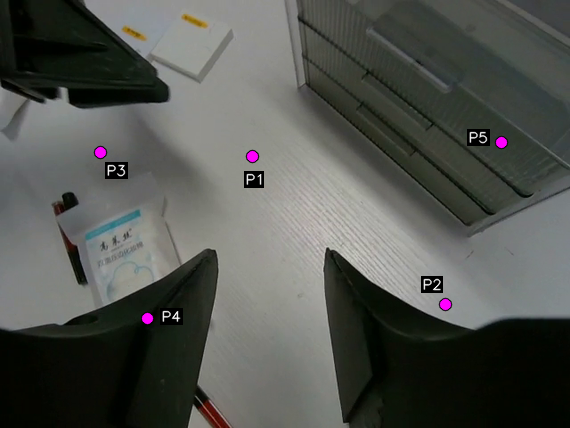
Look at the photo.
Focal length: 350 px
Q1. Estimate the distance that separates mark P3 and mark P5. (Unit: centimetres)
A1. 41.8 cm.

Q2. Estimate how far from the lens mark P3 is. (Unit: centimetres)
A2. 42.3 cm.

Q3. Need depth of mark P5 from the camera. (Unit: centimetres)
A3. 22.9 cm.

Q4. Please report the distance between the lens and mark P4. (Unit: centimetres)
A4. 7.7 cm.

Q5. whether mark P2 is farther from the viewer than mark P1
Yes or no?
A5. No.

